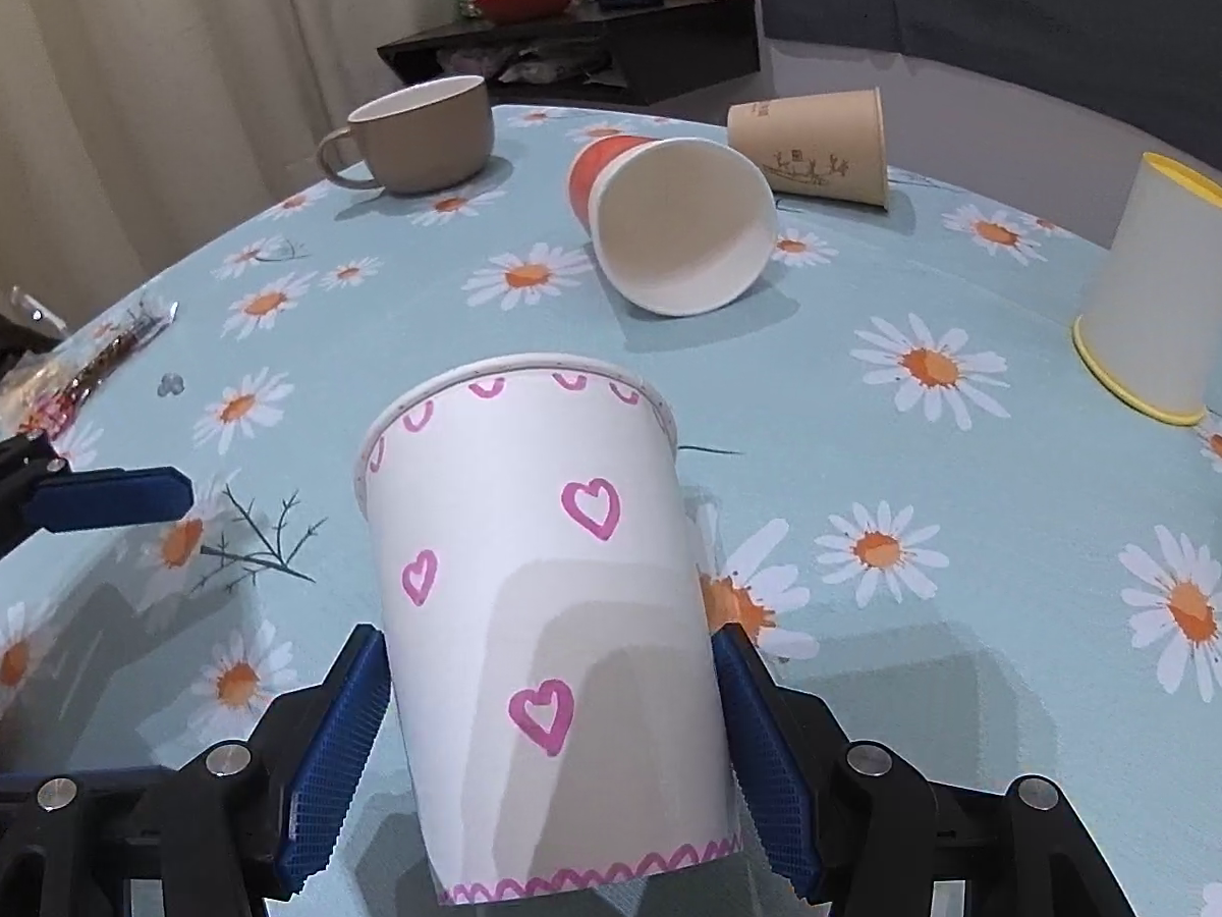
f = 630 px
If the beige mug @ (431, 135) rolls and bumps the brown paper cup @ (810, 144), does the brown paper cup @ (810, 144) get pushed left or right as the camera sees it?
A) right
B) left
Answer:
A) right
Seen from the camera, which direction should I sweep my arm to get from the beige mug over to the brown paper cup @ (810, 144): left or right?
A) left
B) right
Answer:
B) right
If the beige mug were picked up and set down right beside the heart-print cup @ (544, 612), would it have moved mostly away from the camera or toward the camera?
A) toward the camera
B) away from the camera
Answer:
A) toward the camera
